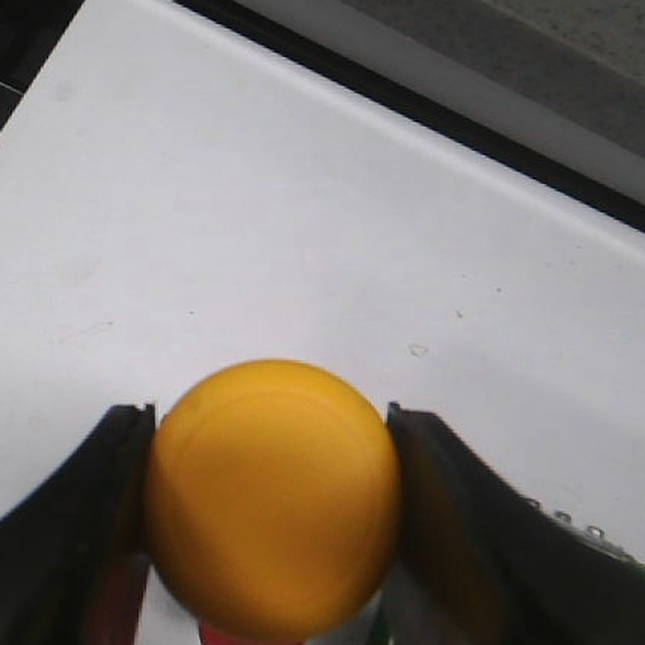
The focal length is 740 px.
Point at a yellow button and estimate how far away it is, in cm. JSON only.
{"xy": [275, 472], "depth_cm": 10.5}
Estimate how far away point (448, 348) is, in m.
0.368
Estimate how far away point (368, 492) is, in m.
0.106
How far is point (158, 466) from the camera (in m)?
0.107
